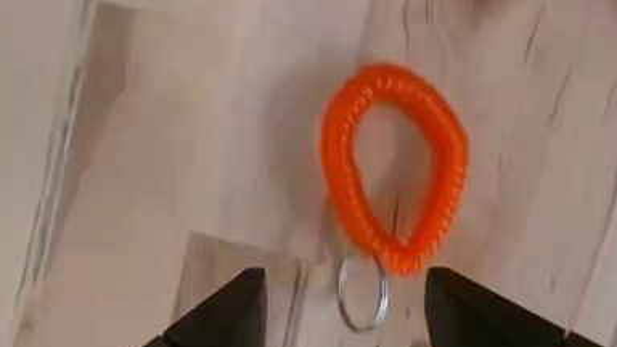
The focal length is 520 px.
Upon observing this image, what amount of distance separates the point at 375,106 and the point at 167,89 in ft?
0.21

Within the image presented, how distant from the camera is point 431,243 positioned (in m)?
0.15

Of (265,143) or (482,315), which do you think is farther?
(265,143)

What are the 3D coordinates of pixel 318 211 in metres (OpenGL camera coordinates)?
(0.003, -0.012, -0.161)

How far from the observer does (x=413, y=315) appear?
16.0 centimetres

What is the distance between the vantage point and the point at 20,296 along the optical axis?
0.558ft

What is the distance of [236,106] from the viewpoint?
0.534 ft

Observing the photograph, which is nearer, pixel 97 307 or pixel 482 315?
pixel 482 315

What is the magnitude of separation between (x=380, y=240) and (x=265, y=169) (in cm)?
4.2

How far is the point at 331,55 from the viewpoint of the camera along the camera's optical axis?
160mm

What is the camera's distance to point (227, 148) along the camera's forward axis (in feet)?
0.54

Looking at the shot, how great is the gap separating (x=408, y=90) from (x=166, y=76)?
0.246 feet

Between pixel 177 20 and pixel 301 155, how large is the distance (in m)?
0.06

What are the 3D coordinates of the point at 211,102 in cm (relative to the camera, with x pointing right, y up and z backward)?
(-3.0, 2.2, -16.3)

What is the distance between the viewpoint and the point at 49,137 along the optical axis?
6.62 inches

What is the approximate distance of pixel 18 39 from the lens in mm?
168

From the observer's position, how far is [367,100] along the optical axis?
0.490 ft

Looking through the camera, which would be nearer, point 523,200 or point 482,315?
point 482,315

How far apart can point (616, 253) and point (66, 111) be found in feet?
0.58

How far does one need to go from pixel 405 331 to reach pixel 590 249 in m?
0.06

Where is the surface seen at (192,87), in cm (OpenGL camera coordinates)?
(-3.6, 2.7, -16.4)
